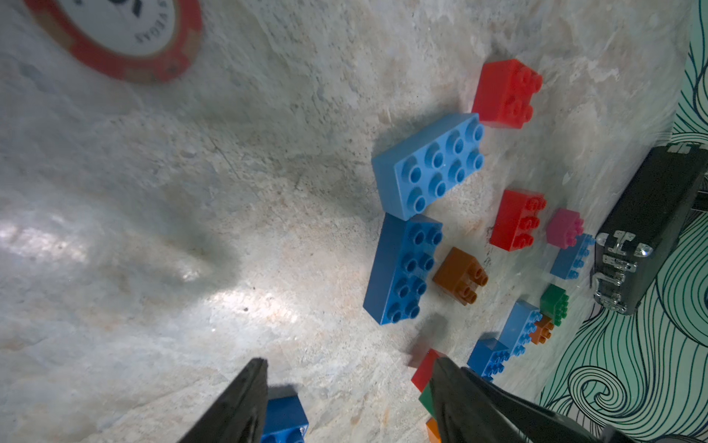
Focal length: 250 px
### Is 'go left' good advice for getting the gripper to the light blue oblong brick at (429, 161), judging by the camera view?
no

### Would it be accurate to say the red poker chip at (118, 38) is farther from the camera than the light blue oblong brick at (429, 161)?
no

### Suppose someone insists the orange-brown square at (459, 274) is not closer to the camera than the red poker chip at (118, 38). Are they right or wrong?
right

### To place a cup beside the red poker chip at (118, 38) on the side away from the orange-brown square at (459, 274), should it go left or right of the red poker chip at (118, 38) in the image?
left

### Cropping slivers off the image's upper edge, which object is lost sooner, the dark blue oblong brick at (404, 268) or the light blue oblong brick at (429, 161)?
the light blue oblong brick

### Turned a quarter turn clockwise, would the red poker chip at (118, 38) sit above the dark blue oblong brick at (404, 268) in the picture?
yes

